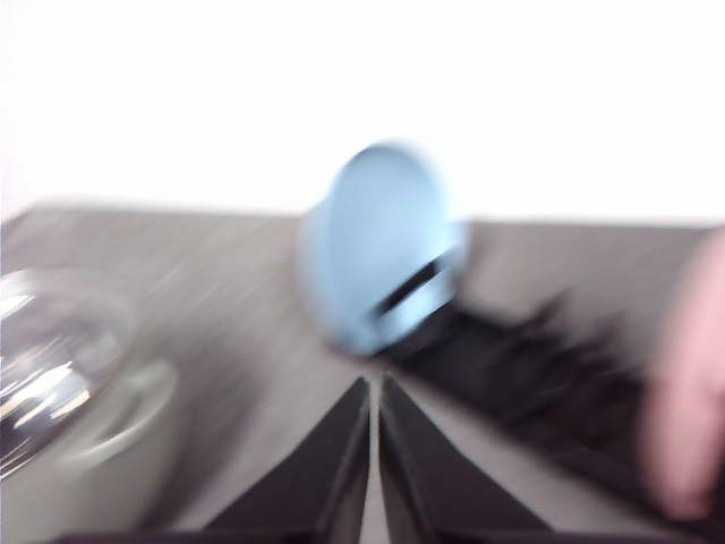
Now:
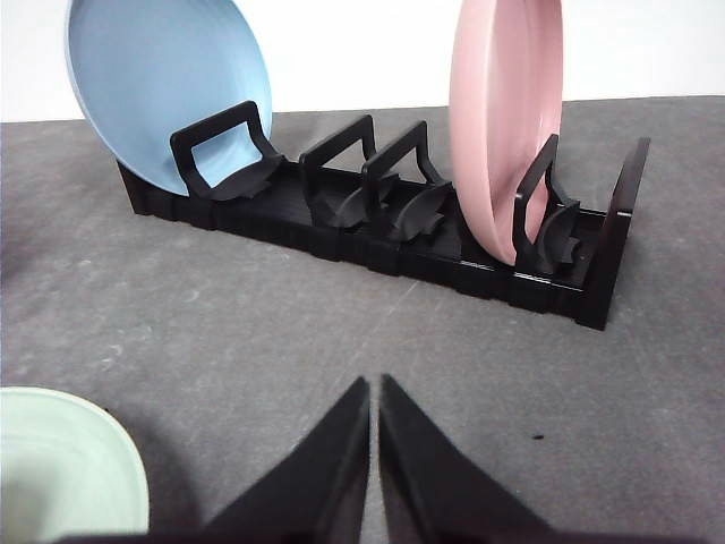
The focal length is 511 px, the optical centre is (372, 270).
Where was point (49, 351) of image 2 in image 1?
hidden
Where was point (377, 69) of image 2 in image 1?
[552, 188]
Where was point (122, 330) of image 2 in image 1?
hidden
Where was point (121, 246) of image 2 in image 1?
[328, 390]
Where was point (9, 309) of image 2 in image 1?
[250, 455]
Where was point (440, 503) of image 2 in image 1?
on the gripper
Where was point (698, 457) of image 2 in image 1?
out of view
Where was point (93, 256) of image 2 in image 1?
[307, 400]
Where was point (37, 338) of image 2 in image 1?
hidden
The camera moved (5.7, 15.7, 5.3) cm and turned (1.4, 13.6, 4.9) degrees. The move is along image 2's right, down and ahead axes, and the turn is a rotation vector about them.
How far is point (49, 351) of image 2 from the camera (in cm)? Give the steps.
Same point in image 1: hidden, so can't triangulate
Depth ≈ 31.6 cm
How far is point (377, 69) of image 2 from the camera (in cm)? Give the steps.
Same point in image 1: (552, 188)
Lens distortion: small
Without the rotation = (552, 188) rotated by (-1.4, -13.6, -4.9) degrees = (417, 195)
Disparity in y = 195 - 69 = 126 px
Pixels from centre = 195 - 270 = -75 px
Depth = (focal length × move down - pixels from centre × move ahead) / disparity = (511 × 15.7 - (-75) × 5.3) / 126 = (8022.7 - (-397.5)) / 126 = 8420.2 / 126 = 66.8 cm
